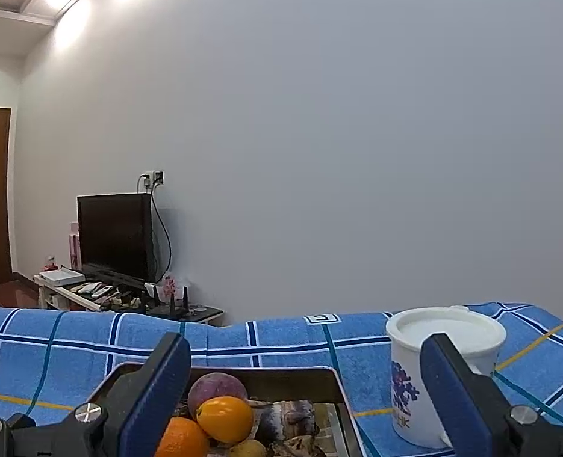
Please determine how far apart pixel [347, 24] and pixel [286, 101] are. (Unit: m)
0.395 metres

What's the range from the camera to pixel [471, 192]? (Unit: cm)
106.5 centimetres

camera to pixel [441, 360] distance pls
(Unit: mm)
94 millimetres

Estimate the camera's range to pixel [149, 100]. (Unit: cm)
191.5 centimetres

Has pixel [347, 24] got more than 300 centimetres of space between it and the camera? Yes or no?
no

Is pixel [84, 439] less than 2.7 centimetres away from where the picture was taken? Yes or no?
no

